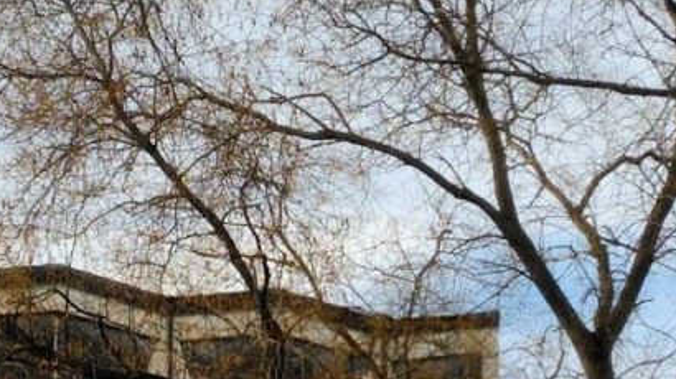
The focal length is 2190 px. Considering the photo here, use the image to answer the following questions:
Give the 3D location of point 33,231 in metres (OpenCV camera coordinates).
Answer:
(-1.69, 0.23, 12.16)

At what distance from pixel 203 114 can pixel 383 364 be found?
77.3 inches

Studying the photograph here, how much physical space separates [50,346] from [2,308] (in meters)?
0.37

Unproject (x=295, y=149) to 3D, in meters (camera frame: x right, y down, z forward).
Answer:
(-0.24, -0.23, 12.53)

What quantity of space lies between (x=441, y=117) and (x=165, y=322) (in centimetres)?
200

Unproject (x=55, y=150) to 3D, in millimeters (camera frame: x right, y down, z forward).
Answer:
(-1574, -215, 12188)

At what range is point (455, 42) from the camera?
12.7 m

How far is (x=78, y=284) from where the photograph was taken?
12.4m

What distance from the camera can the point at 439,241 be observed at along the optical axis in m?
13.0

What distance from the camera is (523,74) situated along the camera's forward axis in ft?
41.7

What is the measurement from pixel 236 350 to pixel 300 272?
680mm

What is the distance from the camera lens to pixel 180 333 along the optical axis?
12.8 m

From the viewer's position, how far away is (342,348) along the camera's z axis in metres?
13.2

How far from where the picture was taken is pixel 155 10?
11655 millimetres

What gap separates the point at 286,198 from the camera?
12245mm

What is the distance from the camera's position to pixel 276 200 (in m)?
12.2

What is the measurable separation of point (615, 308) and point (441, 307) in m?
1.07

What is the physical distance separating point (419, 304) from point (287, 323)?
996mm
